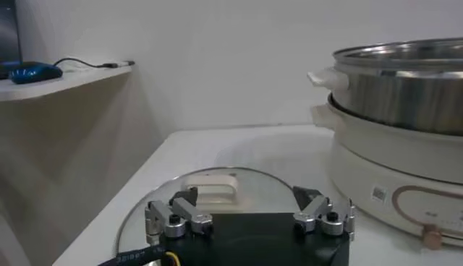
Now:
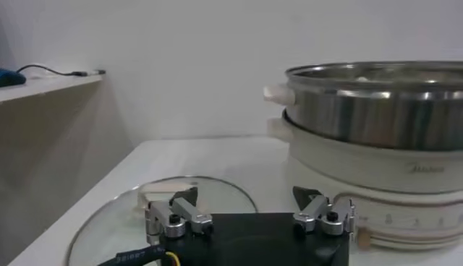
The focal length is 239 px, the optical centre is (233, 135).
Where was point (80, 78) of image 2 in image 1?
[111, 70]
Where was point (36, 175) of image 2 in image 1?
[73, 165]
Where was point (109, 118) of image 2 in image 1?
[139, 109]
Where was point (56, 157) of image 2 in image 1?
[91, 149]
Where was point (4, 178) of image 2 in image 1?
[45, 168]
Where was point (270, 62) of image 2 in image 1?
[305, 45]
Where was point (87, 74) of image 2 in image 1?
[117, 66]
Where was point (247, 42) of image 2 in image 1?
[280, 25]
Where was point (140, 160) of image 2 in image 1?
[173, 150]
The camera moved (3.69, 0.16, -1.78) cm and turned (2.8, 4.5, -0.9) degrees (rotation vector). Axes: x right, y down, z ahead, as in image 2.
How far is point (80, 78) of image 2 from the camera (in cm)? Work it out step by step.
Same point in image 1: (111, 70)
Lens distortion: small
Without the rotation = (111, 70) rotated by (-2.8, -4.5, 0.9) degrees = (89, 78)
Shift in x = 89 - 80 = 9 px, too small to triangulate
Depth by eye ≈ 61.1 cm
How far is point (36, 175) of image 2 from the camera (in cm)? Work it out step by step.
Same point in image 1: (73, 165)
Lens distortion: small
Without the rotation = (73, 165) rotated by (-2.8, -4.5, 0.9) degrees = (42, 176)
Shift in x = 42 - 36 = 6 px, too small to triangulate
Depth by eye ≈ 81.9 cm
